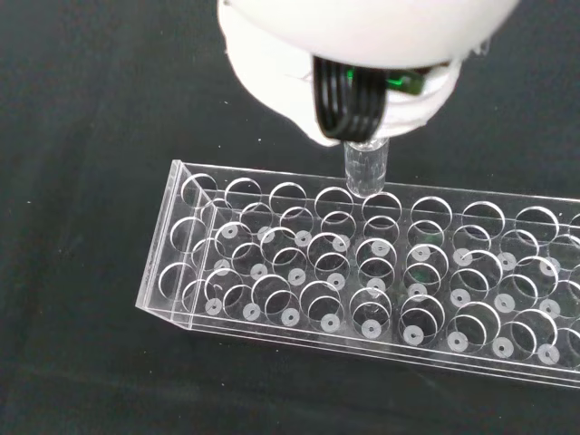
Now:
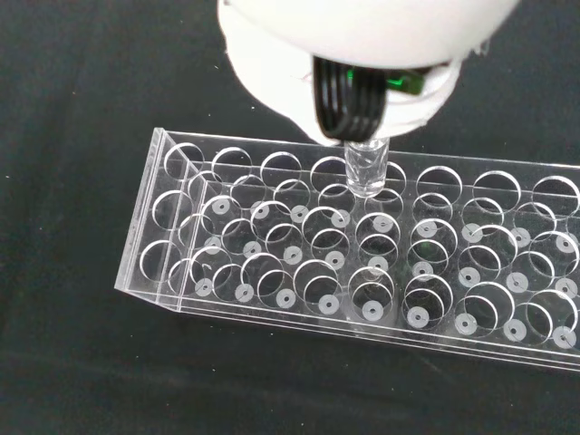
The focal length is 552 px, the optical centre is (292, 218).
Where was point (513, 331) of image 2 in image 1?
[501, 348]
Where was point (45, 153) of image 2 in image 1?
[65, 181]
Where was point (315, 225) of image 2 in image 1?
[318, 249]
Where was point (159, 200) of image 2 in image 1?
[176, 226]
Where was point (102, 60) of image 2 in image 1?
[119, 94]
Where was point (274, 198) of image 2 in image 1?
[280, 224]
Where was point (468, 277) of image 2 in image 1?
[459, 298]
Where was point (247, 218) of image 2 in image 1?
[256, 243]
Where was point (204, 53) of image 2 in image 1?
[214, 90]
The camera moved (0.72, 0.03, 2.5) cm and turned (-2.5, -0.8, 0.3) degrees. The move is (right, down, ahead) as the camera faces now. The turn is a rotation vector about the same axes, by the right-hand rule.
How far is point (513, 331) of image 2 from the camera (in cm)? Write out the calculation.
Same point in image 1: (501, 348)
Lens distortion: small
With the camera's turn undone = (501, 348) rotated by (2.5, 0.8, -0.3) degrees = (508, 322)
Disparity in y = 322 − 331 = -9 px, too small to triangulate
Depth by eye ≈ 28.5 cm
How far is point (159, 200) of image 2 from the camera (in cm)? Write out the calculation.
Same point in image 1: (176, 226)
Lens distortion: small
With the camera's turn undone = (176, 226) rotated by (2.5, 0.8, -0.3) degrees = (184, 203)
Disparity in x = 184 − 159 = 25 px
Pixels from centre = 184 − 292 = -108 px
Depth = (focal length × move right − pixels from centre × move ahead) ÷ disparity = (552 × 0.72 − (-108) × 2.5) ÷ 25 = (397.44 − (-270)) ÷ 25 = 667.44 ÷ 25 = 26.7 cm
